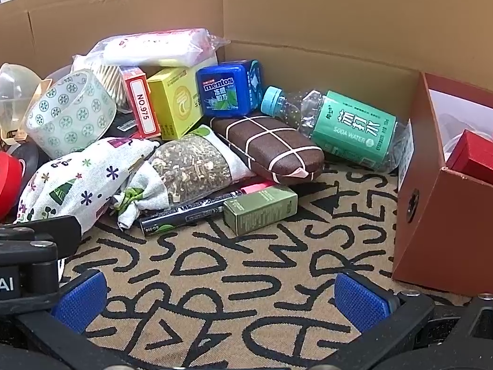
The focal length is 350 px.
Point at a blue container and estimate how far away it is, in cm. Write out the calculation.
Position in the image: (230, 87)
Edge pixels: (199, 93), (261, 85)
Apparent size = sqrt((261 - 199)**2 + (93 - 85)**2) = 63 px
Physical size ~ 7.0 cm
Distance = focal length * physical size / apparent size = 350 * 7.0 / 63 = 38.9 cm
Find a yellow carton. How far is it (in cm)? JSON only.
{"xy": [174, 98], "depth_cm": 34.0}
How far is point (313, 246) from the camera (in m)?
0.28
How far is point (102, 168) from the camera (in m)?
0.29
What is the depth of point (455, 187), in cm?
18.0
